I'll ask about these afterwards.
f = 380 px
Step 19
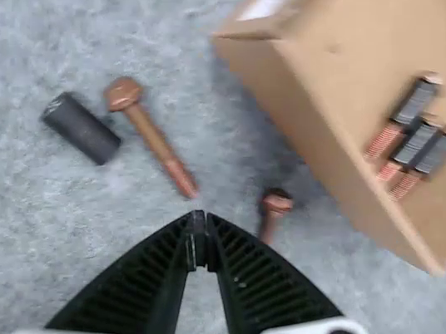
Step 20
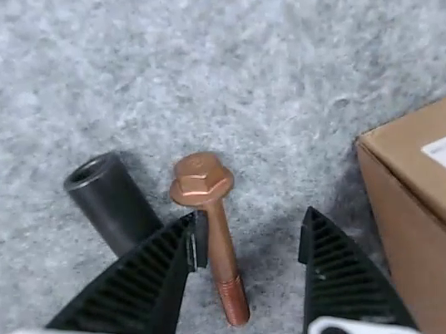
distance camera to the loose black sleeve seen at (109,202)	117 mm
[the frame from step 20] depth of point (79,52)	110 mm
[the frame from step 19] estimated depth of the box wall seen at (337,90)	236 mm
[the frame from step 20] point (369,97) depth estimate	128 mm
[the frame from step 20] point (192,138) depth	126 mm
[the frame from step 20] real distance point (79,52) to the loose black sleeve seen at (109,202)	46 mm
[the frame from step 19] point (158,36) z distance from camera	188 mm
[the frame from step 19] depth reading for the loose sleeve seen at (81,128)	169 mm
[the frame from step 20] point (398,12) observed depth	117 mm
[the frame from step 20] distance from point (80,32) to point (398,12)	96 mm
